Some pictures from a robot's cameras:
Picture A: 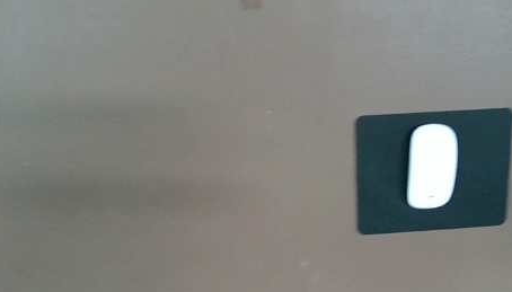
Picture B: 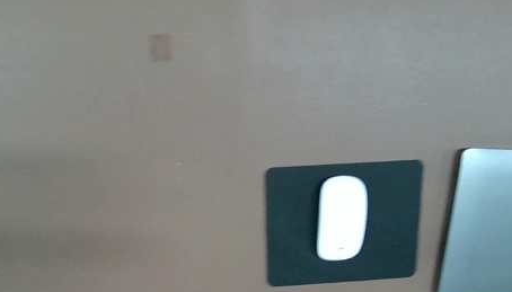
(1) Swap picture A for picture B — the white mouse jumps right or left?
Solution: Left.
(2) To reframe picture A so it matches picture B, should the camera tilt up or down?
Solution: Up.
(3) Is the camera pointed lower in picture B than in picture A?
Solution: No.
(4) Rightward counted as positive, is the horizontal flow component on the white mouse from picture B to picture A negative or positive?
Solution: Positive.
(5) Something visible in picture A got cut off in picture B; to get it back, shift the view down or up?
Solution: Down.
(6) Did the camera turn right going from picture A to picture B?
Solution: Yes.
